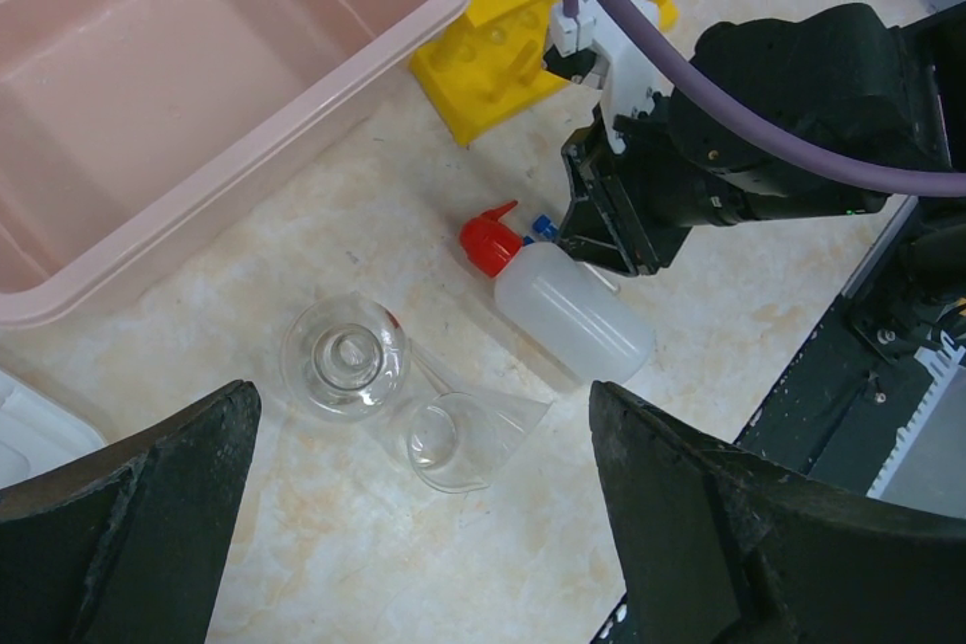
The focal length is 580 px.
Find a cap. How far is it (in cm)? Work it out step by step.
Position in the image: (489, 240)
Edge pixels: (483, 212), (509, 260)
Size in the image = sqrt((509 - 483)^2 + (260 - 212)^2) = 55 px
True size ≈ 3.8 cm
Distance from the camera = focal length * true size / size in the image = 580 * 3.8 / 55 = 40.1 cm
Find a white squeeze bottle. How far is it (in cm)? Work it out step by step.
Position in the image: (556, 301)
Edge pixels: (470, 222), (634, 372)
Size in the image = sqrt((634 - 470)^2 + (372 - 222)^2) = 222 px
True size ≈ 15.0 cm
Distance from the camera = focal length * true size / size in the image = 580 * 15.0 / 222 = 39.2 cm
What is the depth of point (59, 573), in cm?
6.8
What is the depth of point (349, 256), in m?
0.406
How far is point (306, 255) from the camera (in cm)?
39.9
